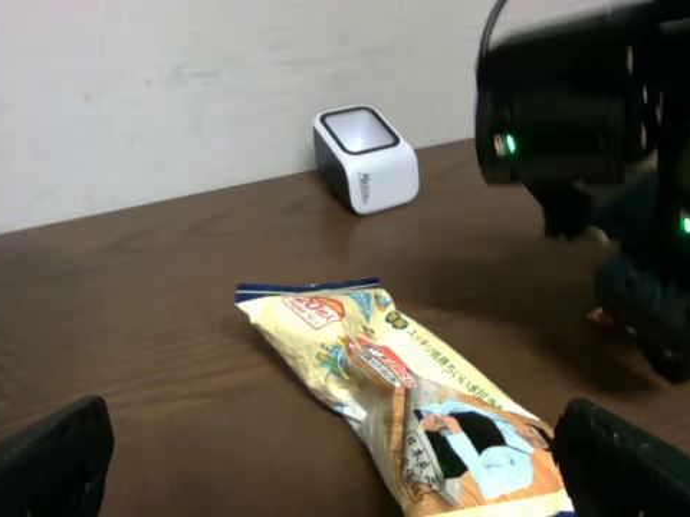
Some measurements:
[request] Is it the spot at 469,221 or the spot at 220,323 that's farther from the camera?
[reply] the spot at 469,221
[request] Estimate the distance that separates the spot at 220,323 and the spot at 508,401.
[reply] 8.8 inches
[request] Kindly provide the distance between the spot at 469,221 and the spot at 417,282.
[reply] 4.9 inches
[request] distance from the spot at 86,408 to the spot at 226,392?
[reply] 9.2 inches
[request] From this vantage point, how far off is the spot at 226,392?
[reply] 12.4 inches
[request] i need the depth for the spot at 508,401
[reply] 10.5 inches
